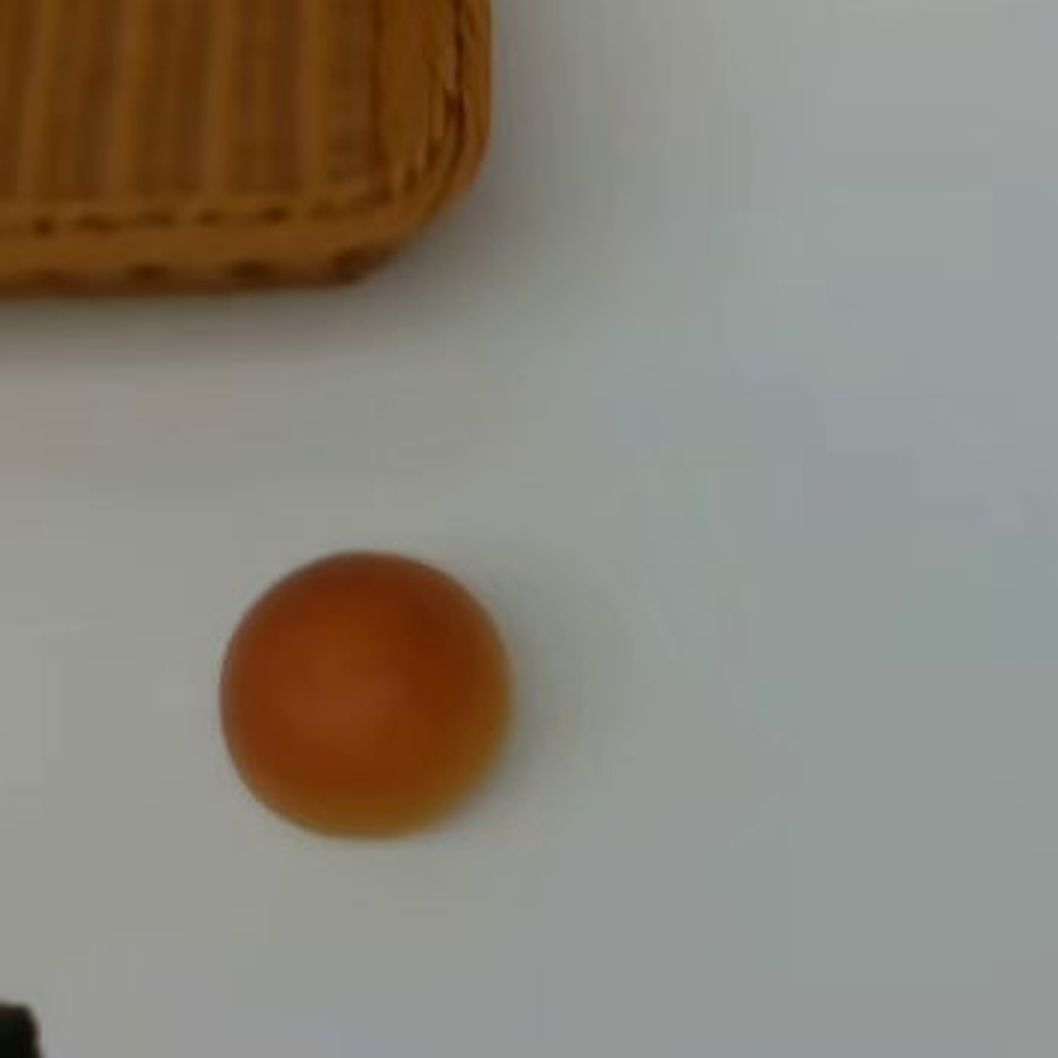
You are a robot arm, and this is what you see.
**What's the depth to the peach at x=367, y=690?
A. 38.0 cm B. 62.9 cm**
A. 38.0 cm

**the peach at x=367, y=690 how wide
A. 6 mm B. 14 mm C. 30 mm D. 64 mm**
D. 64 mm

